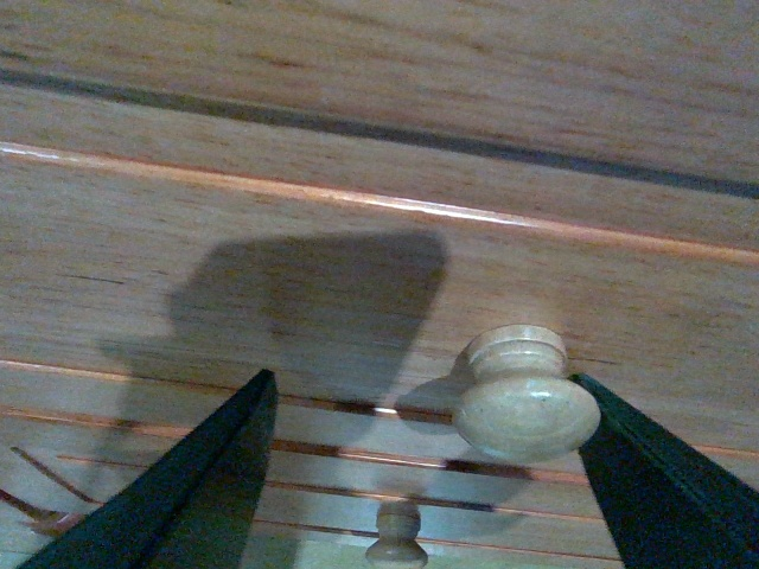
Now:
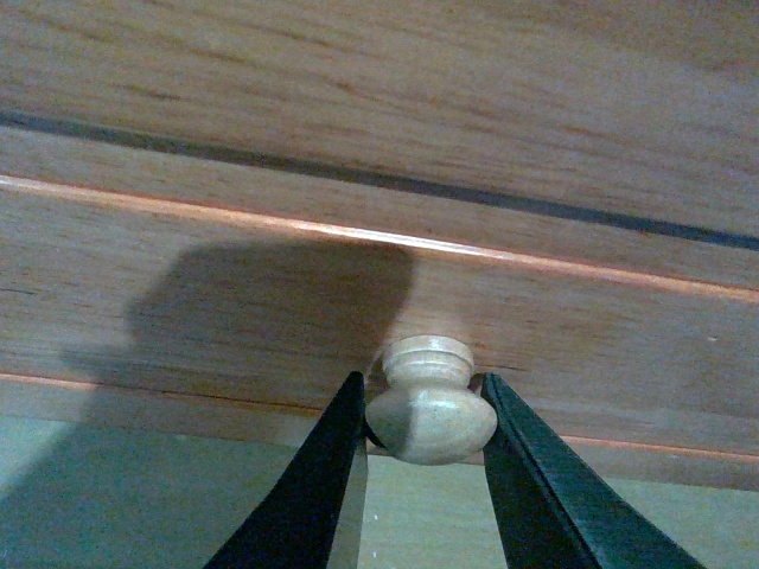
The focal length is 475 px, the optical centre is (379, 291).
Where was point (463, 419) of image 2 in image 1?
moved
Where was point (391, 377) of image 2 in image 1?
moved
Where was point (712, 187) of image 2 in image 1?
out of view
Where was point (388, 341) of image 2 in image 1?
moved
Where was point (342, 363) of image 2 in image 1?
moved
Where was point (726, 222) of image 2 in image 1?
out of view
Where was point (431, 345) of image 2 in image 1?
moved
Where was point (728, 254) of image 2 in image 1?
out of view
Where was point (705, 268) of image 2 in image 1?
out of view
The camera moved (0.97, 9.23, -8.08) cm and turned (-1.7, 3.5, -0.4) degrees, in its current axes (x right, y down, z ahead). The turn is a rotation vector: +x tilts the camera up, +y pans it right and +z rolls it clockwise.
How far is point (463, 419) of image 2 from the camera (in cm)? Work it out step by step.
Match in image 1: it moved, so can't triangulate
Estimated depth ≈ 7.7 cm
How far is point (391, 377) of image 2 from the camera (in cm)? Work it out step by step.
Match in image 1: it moved, so can't triangulate
Estimated depth ≈ 8.3 cm
